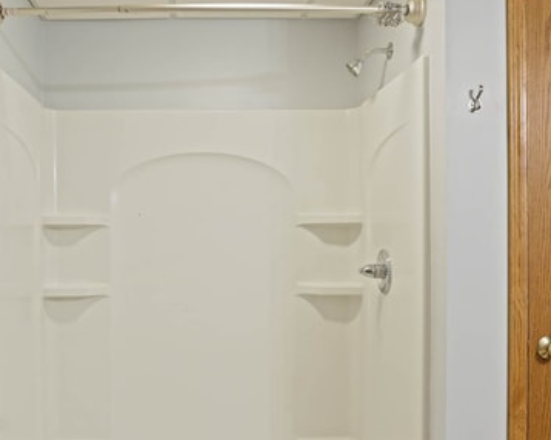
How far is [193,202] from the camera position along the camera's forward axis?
3.63 meters

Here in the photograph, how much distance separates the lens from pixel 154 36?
144 inches

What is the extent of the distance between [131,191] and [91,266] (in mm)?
410

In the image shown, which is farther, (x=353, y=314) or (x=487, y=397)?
(x=353, y=314)

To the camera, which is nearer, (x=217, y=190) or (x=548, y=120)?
(x=548, y=120)

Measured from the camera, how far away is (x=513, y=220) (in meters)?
2.40

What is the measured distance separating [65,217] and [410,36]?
1.75m

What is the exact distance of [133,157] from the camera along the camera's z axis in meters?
3.57

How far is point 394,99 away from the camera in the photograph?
2.95m

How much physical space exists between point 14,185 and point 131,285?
86cm

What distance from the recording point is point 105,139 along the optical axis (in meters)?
3.57

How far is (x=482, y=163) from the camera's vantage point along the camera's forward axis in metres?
2.42

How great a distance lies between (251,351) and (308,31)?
5.21 feet

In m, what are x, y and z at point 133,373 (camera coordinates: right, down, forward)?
(-0.68, 0.74, 3.55)

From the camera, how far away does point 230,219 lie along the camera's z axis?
364 centimetres

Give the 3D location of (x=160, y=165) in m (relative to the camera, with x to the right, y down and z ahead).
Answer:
(-0.55, -0.26, 3.62)

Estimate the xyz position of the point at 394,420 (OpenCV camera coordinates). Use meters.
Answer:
(0.46, 0.78, 2.90)

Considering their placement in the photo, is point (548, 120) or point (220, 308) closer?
point (548, 120)

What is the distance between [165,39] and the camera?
366cm

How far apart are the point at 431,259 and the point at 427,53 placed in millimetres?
701

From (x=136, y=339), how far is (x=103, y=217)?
60 cm
